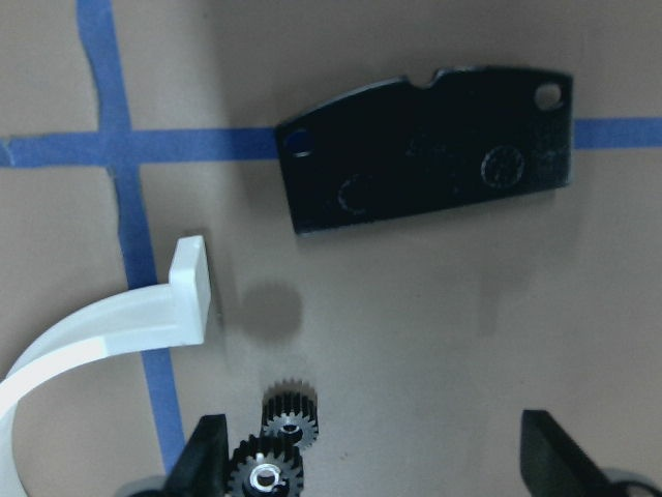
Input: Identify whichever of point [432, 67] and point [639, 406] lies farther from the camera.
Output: point [639, 406]
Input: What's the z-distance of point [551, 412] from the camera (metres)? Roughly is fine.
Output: 0.20
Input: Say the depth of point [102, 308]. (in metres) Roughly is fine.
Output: 0.16
